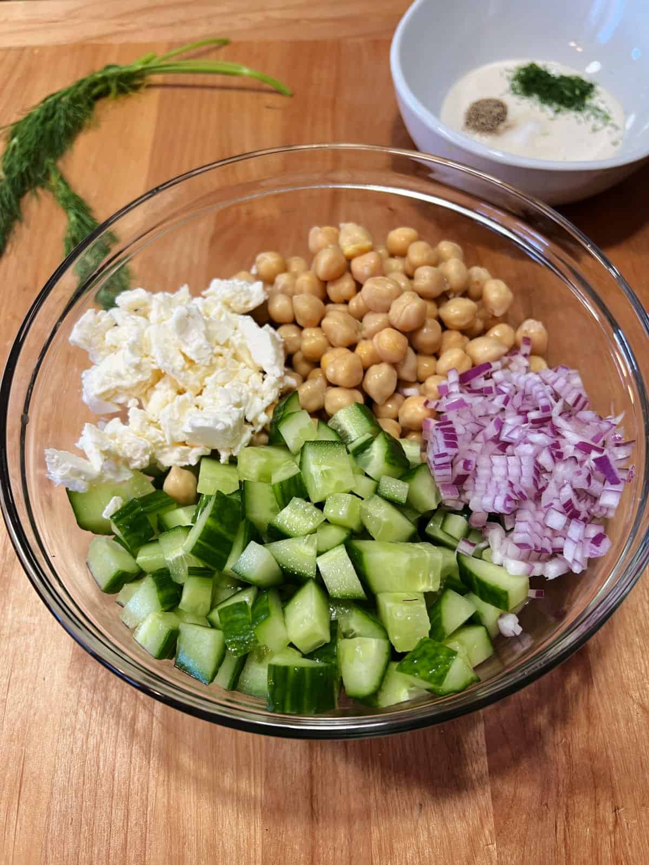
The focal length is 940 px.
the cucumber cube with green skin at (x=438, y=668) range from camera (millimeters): 283
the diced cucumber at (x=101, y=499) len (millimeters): 29
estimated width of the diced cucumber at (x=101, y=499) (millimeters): 18
